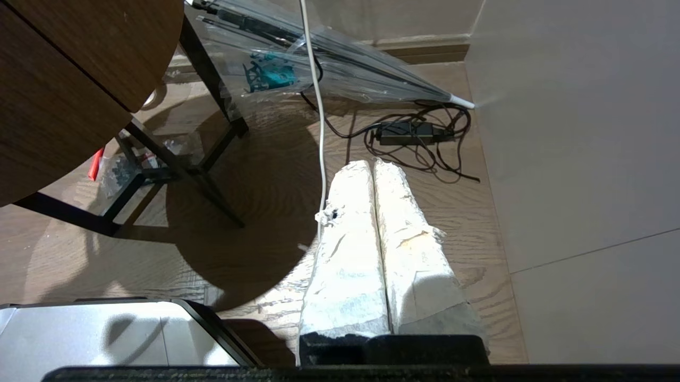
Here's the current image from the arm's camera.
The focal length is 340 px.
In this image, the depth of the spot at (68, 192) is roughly 0.725 m.
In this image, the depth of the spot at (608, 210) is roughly 0.357 m.
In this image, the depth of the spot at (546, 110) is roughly 0.454 m.
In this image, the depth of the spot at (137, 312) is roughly 0.438 m.
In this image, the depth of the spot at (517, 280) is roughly 0.589 m.
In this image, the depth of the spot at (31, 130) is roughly 0.250 m.
